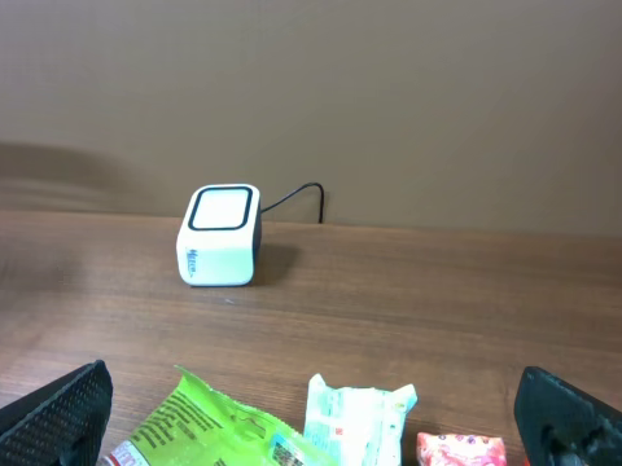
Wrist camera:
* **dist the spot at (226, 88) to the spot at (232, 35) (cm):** 7
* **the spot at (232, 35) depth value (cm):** 56
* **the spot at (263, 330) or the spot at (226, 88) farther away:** spot at (226, 88)
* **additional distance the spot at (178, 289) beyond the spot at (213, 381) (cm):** 14
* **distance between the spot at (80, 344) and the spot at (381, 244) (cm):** 37
